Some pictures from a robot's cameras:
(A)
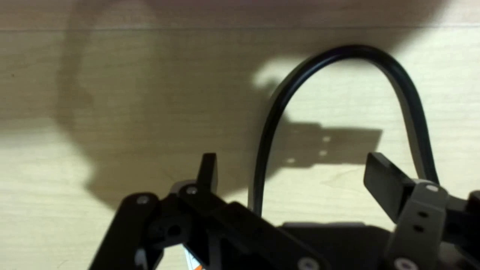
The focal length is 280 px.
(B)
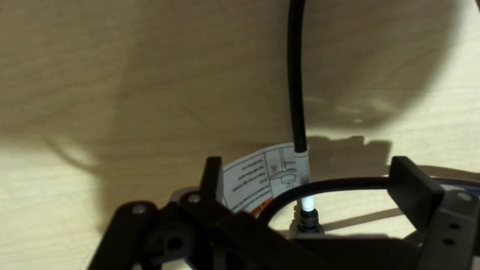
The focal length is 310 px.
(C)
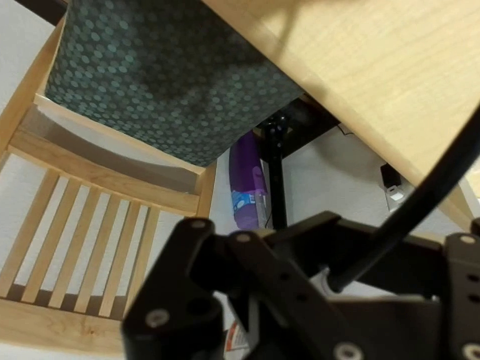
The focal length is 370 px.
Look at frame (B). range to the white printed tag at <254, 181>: 21 cm.
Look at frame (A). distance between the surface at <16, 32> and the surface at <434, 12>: 23 cm.
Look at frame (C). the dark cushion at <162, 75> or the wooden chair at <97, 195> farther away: The wooden chair.
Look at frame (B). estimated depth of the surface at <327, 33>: 17 cm.
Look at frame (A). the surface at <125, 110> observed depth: 18 cm.
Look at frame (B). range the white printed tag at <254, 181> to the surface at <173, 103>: 7 cm.
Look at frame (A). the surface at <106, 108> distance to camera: 18 cm.
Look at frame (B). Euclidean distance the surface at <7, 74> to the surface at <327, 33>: 19 cm.
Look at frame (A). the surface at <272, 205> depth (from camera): 21 cm.
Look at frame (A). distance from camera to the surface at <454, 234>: 11 cm.
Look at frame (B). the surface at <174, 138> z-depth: 20 cm.
